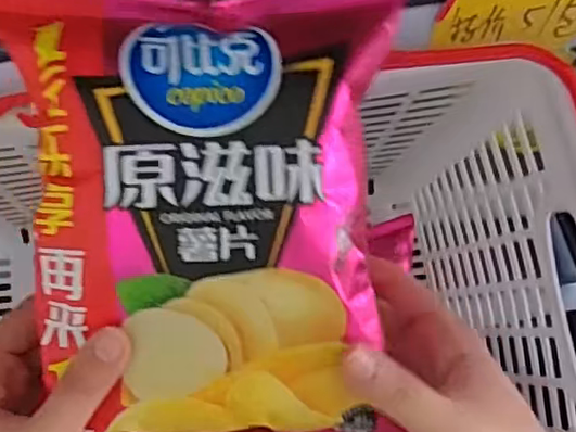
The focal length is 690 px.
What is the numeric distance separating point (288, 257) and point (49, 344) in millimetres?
100

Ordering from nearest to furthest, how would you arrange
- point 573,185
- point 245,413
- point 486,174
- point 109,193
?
point 109,193 < point 245,413 < point 573,185 < point 486,174

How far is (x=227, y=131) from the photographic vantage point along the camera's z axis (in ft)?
0.805

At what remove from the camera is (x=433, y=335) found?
30.6cm

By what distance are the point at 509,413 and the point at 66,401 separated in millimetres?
173

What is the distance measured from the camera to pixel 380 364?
0.260m

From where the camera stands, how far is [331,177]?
25.7 cm

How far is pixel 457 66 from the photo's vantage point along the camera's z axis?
0.421 meters

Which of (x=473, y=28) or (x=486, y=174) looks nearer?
(x=473, y=28)

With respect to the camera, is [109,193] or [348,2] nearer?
[109,193]

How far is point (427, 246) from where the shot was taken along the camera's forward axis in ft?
1.931

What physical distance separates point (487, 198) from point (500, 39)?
0.117 meters

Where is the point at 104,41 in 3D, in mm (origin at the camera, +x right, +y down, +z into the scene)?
(-68, -65, 249)

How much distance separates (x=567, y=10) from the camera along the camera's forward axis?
1.366 ft

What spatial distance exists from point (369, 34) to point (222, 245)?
4.04 inches

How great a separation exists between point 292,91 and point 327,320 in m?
0.085

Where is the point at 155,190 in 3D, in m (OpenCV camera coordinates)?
(-0.047, -0.009, 0.240)

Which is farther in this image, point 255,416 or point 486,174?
point 486,174

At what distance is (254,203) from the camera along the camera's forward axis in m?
0.247

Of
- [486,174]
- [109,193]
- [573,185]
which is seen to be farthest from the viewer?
[486,174]

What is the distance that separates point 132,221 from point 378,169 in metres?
0.372

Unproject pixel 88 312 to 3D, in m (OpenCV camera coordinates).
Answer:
(-0.075, 0.036, 0.251)

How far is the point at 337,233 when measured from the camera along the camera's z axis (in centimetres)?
25.7
